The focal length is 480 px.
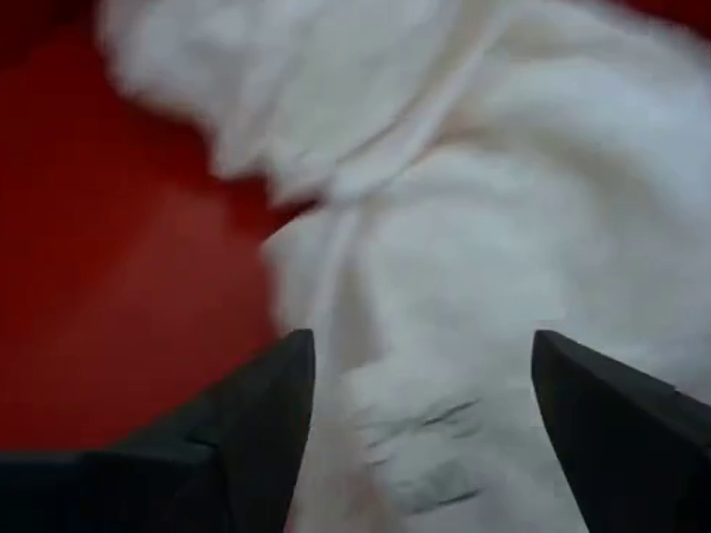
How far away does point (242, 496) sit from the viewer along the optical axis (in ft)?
0.217

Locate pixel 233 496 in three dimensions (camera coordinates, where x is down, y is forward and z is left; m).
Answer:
(0.030, 0.063, 0.016)

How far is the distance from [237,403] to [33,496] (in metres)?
0.035

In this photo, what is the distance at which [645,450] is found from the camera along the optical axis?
0.065 m

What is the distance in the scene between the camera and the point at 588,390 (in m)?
0.080

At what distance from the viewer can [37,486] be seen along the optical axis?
3.7 cm

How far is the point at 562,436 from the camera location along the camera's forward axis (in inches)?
3.53

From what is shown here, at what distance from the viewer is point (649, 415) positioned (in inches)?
2.54

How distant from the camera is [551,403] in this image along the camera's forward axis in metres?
0.094

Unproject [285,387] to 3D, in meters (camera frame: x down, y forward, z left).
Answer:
(0.020, 0.082, 0.012)

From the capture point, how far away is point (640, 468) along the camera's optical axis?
0.219 ft

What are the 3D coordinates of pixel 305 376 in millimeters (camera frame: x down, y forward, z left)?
(21, 94, 9)

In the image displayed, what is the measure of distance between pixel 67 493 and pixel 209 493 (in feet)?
0.074

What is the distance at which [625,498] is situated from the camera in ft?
0.230
